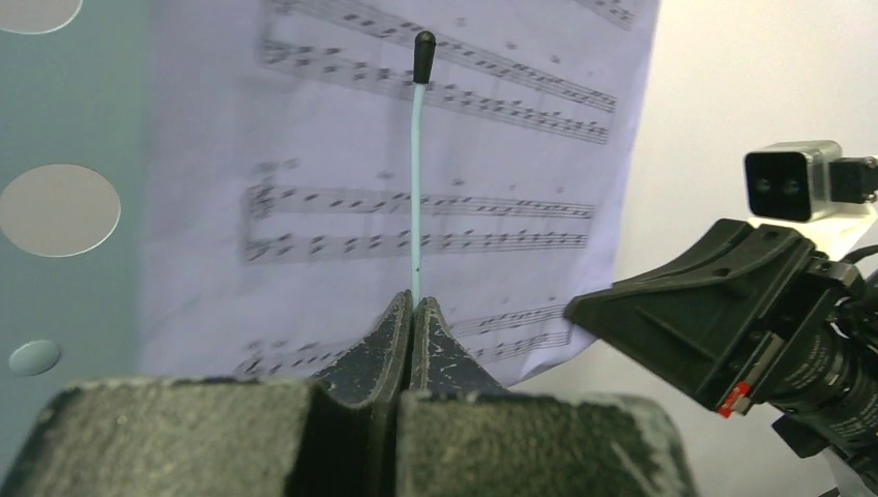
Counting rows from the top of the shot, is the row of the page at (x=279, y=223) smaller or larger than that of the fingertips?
smaller
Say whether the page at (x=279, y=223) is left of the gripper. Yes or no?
yes
